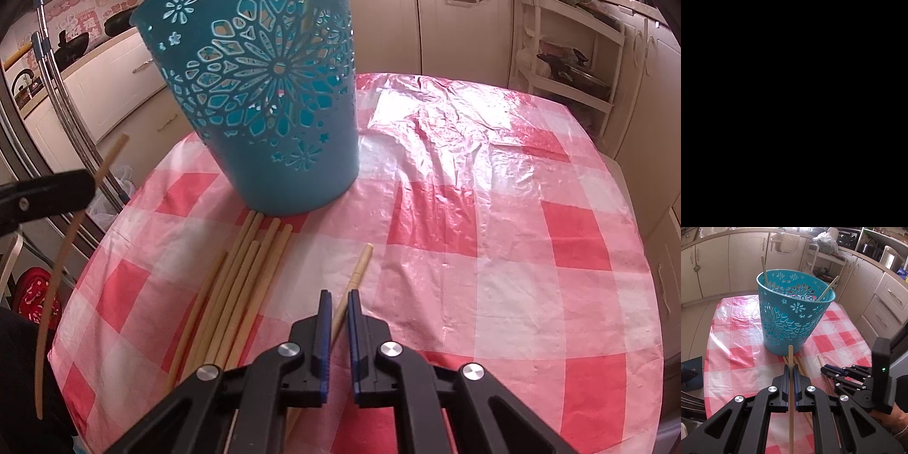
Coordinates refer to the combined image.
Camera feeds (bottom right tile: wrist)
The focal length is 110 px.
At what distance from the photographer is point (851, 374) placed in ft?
0.671

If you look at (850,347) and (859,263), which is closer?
(850,347)

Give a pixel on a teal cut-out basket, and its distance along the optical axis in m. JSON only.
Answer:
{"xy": [790, 325], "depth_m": 0.157}

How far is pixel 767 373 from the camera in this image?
21.3cm

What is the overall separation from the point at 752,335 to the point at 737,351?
0.058 m

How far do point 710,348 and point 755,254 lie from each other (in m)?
0.983

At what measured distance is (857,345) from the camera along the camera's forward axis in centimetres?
32.8

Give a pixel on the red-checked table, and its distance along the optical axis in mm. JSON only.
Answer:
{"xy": [737, 352], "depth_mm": 222}

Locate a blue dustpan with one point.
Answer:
[698, 380]

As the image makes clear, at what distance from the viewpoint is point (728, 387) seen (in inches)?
6.66

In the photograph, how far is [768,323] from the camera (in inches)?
6.86

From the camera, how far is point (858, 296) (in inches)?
31.24

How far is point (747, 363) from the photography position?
0.214 m

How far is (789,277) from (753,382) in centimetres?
23.3

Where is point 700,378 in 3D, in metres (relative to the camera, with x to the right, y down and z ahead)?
(-0.606, 0.251, 0.466)

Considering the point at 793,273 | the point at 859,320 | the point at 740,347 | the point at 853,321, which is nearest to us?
the point at 793,273

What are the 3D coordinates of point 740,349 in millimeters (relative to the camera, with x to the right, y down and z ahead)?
(-127, 22, 229)

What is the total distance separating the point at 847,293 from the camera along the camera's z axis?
0.916 m

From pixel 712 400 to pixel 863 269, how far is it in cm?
118.0

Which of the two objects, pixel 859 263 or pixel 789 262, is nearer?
pixel 859 263
